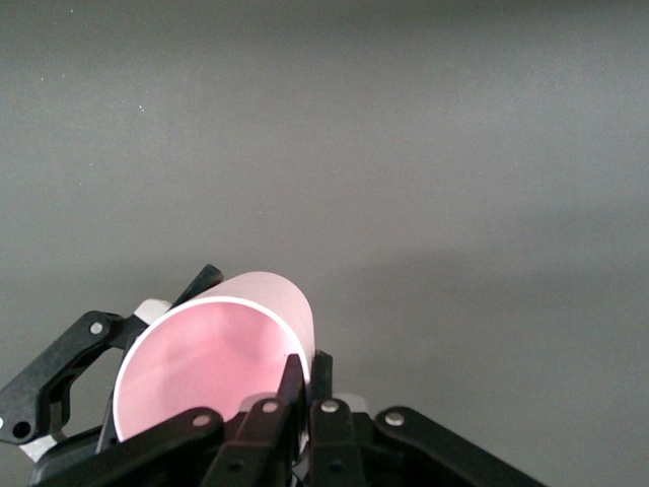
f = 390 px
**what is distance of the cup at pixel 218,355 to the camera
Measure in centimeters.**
The depth is 20.5 cm.

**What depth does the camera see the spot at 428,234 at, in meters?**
Maybe 0.427 m.

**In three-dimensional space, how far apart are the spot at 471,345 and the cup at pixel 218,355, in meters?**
About 0.341 m.

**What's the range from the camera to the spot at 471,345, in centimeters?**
Approximately 45.5 cm.

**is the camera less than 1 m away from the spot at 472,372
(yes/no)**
Yes

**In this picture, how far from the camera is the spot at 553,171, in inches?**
Maybe 16.2 in.

